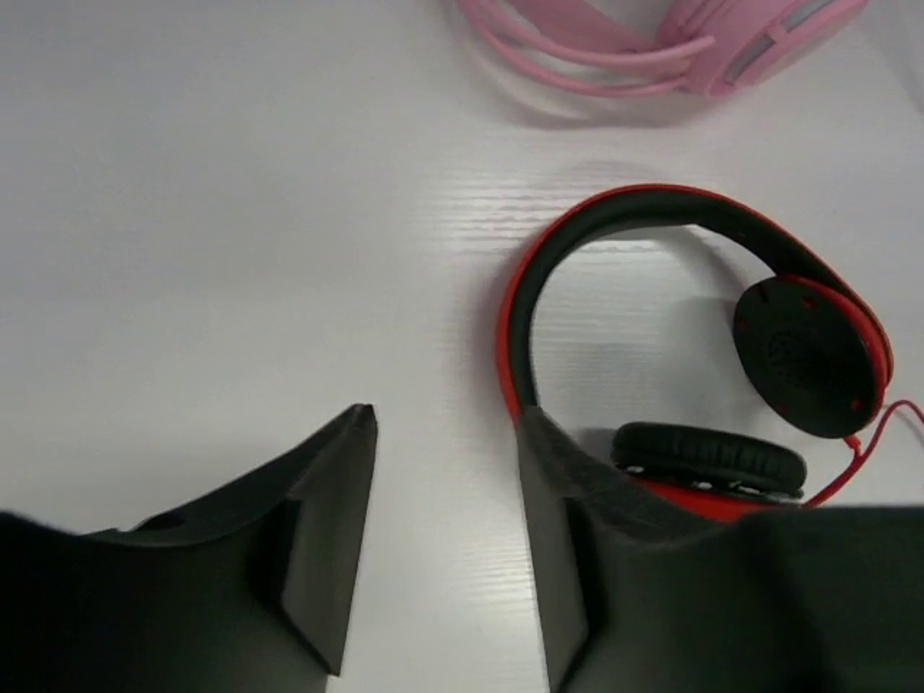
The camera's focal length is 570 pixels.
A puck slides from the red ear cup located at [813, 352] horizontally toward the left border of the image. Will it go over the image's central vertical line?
yes
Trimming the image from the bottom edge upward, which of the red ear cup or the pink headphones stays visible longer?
the pink headphones
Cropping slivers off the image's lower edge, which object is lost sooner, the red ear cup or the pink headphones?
the red ear cup
